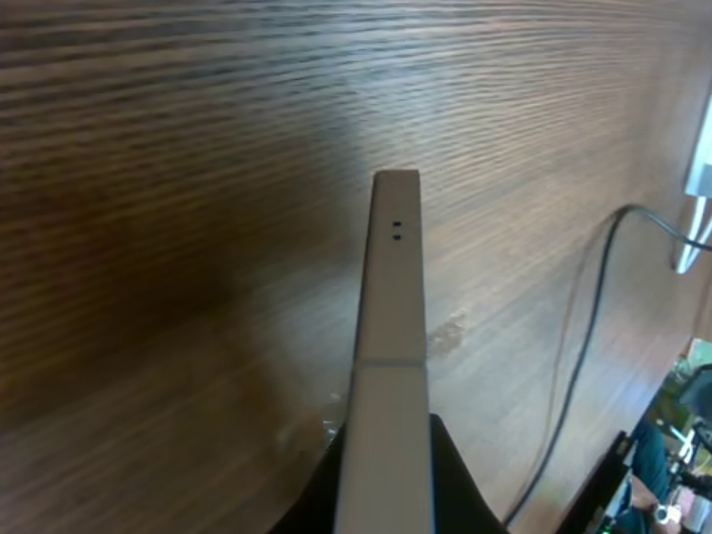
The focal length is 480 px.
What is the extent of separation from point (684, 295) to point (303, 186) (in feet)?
2.107

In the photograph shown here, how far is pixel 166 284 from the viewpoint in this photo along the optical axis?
9.7cm

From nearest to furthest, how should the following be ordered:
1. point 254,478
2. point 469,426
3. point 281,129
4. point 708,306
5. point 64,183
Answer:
point 64,183 → point 281,129 → point 254,478 → point 469,426 → point 708,306

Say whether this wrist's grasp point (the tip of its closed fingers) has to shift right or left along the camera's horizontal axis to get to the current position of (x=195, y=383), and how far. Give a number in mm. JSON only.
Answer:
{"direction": "left", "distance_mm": 42}

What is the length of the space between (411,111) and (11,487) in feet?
0.386

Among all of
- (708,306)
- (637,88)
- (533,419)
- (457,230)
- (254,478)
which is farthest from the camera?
(708,306)

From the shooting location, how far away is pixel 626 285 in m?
0.349

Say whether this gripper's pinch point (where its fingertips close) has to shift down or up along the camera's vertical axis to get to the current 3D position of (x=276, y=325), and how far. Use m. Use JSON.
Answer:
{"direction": "up", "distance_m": 0.020}

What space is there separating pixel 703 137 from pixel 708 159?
0.063 ft

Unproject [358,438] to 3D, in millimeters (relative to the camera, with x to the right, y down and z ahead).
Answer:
(0, 22, 61)

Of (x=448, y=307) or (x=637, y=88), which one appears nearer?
(x=448, y=307)

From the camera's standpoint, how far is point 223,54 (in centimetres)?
9.1

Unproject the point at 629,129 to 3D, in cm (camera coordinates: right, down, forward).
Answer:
(15.1, -7.6, 25.3)

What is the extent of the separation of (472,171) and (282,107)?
0.078 meters

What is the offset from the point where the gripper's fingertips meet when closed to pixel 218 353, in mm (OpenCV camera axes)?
(-37, -15, 15)

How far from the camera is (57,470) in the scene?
0.093 m

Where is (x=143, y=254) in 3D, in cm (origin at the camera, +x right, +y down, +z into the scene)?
(-3.9, -0.2, 9.2)

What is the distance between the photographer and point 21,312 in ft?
0.267

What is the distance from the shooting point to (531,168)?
18.7 cm

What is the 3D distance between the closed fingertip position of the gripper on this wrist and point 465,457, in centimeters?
15.3

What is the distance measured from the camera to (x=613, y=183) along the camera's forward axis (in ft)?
0.854

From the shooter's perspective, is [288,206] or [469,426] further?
[469,426]

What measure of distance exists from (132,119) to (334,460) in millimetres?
65

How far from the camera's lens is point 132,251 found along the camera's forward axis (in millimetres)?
91

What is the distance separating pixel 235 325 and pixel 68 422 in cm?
3.5

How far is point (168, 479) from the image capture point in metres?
0.111

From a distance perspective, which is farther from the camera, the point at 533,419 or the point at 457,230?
the point at 533,419
